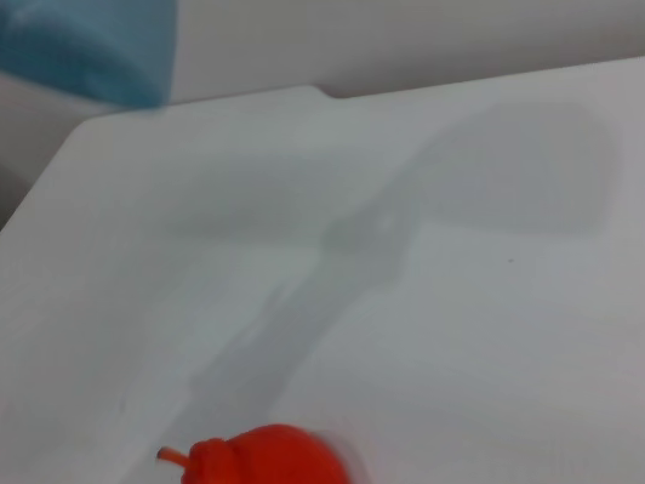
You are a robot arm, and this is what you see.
the spot at pixel column 383, row 15 depth: 20 in
range delta the spot at pixel column 186, row 282 minus the spot at pixel column 588, row 218: 7 in
the spot at pixel column 64, row 417 depth estimate: 21 in
Distance (the spot at pixel column 383, row 15, the spot at pixel column 357, row 443): 12 in
3D distance between the spot at pixel column 186, row 282 and the spot at pixel column 588, row 218: 12 in
shallower of the spot at pixel column 357, row 443 and the spot at pixel column 11, row 474: the spot at pixel column 357, row 443
measured depth of the spot at pixel column 361, row 406: 15 in
